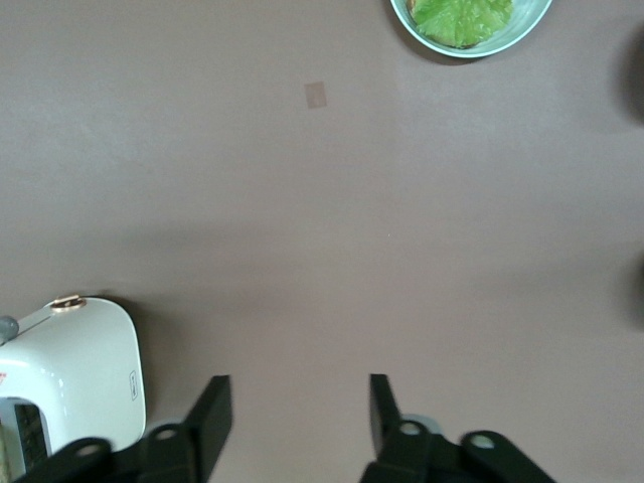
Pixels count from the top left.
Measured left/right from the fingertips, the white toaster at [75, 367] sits 262 mm to the left.
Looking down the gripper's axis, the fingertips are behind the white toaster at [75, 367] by 250 mm.
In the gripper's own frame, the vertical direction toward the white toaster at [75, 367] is down.
